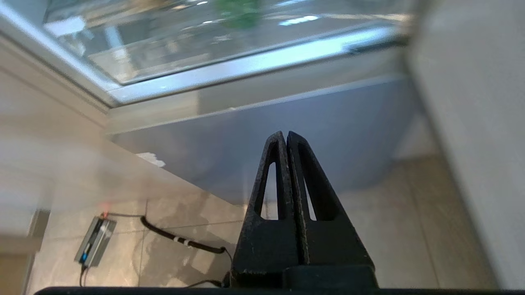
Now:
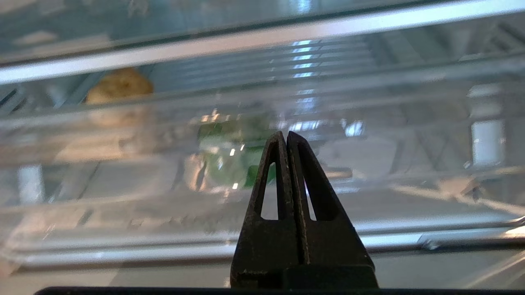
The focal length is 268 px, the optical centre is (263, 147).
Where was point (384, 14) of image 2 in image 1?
out of view
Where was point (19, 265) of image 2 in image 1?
[119, 107]
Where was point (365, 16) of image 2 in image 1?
out of view
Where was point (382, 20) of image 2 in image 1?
out of view
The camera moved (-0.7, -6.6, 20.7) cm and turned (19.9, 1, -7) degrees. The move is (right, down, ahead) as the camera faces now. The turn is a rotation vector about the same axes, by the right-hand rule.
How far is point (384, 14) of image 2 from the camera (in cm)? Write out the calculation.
Same point in image 1: out of view, so can't triangulate
Depth by eye ≈ 14.0 cm
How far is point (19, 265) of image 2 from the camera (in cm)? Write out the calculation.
Same point in image 1: (119, 107)
Lens distortion: small
Without the rotation = (119, 107) rotated by (-19.9, -1, 7) degrees = (114, 183)
Parallax in x = 114 - 19 = 95 px
Pixels from centre = 114 - 263 = -149 px
Depth = (focal length × move right - pixels from centre × move ahead) / parallax = (268 × (-0.7) - (-149) × 20.7) / 95 = (-187.6 - (-3084.3)) / 95 = 2896.7 / 95 = 30.5 cm
